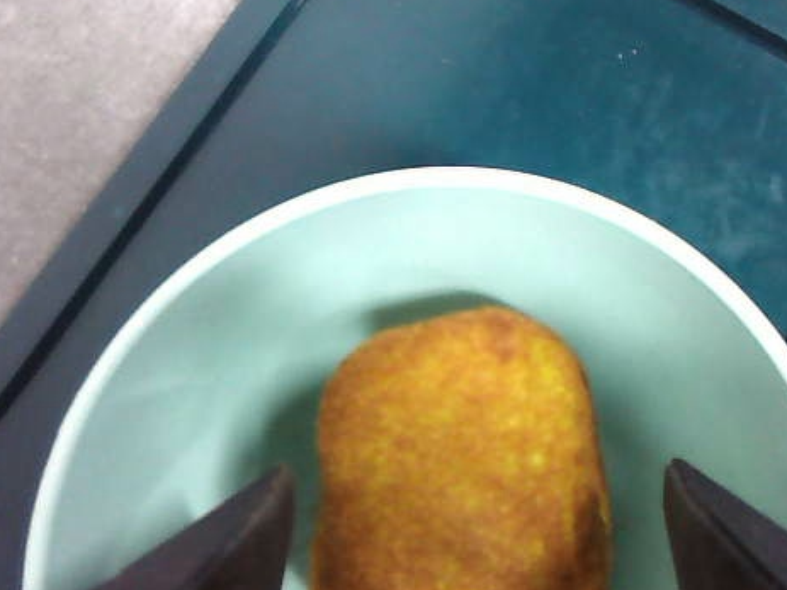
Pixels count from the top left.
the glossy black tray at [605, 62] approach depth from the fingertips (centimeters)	9.6
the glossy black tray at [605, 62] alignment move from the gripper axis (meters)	0.030 to the right; 0.059 up
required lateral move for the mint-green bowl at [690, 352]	right
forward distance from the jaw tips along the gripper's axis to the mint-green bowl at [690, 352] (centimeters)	1.7
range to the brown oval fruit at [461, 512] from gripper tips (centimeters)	0.7
